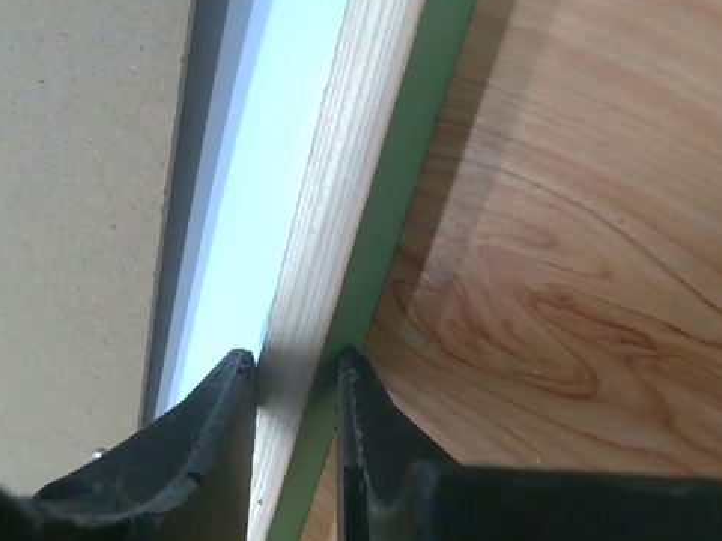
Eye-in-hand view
Please compute the straight-line distance between pixel <6, 93> and pixel <461, 60>. [m] No need to be exact.
Answer:
0.15
Determine the distance from pixel <677, 465> to pixel <458, 226>. [m] No need to be exact.
Answer:
0.06
Give the depth of pixel <461, 60> relative to the camera. [m] No need to be exact.
Answer:
0.13
